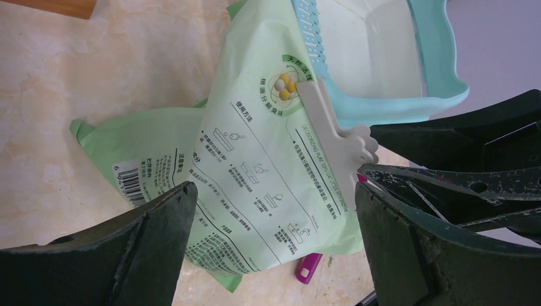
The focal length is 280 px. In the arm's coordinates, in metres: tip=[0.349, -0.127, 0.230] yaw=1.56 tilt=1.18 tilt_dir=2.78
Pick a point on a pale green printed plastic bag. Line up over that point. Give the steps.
Pale green printed plastic bag: pixel (275, 217)
Where the gripper would land: (152, 196)
Offset right in the picture ≈ 0.085 m
Offset up in the picture ≈ -0.020 m
Picture right, in the arm's axes = (cos(yaw), sin(yaw)) = (cos(1.56), sin(1.56)) = (0.011, 1.000)
Picture up, in the arm's axes = (-sin(yaw), cos(yaw)) = (-1.000, 0.011)
Move = offset right × picture right + offset up × picture up = 0.085 × (0.011, 1.000) + (-0.020) × (-1.000, 0.011) = (0.021, 0.085) m
New position = tip + move = (0.349, -0.127) + (0.021, 0.085) = (0.370, -0.042) m
Length of the move = √(0.021² + 0.085²) = 0.088 m
Lined up already (within 0.02 m)? 0.088 ≥ 0.02, so no
